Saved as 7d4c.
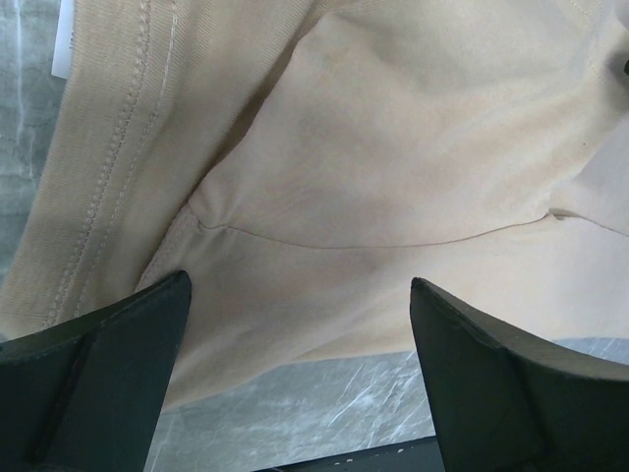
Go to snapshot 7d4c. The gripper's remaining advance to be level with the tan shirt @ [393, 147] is 5.7 cm.
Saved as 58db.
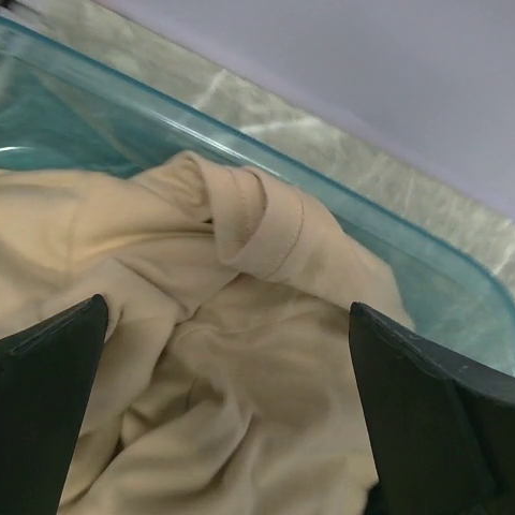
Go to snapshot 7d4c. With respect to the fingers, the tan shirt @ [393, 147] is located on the right.
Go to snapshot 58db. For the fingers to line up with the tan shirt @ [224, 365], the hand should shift 0.2 cm to the left.
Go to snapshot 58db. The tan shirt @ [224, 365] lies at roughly 18.1 cm from the camera.
